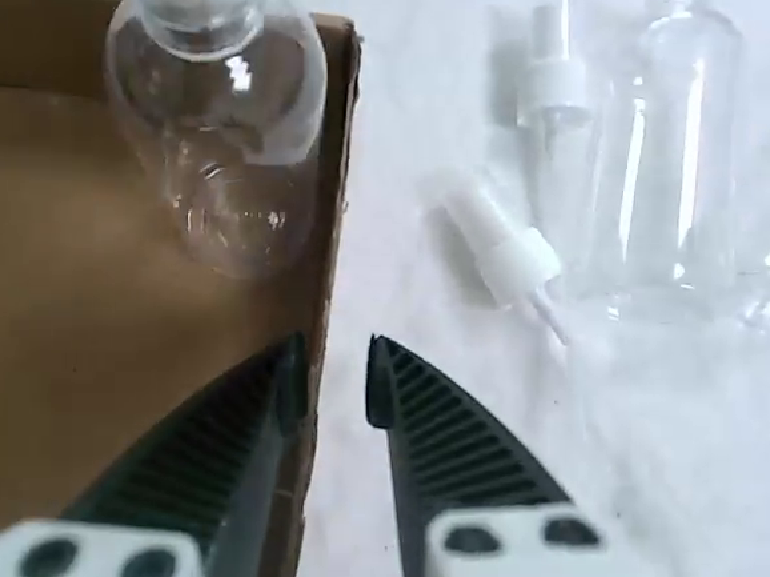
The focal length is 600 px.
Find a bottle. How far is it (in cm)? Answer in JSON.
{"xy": [661, 252], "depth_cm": 19.9}
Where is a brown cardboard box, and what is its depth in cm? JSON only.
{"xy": [72, 324], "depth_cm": 18.9}
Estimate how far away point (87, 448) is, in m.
0.18
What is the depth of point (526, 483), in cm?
9.0
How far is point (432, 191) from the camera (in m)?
0.20
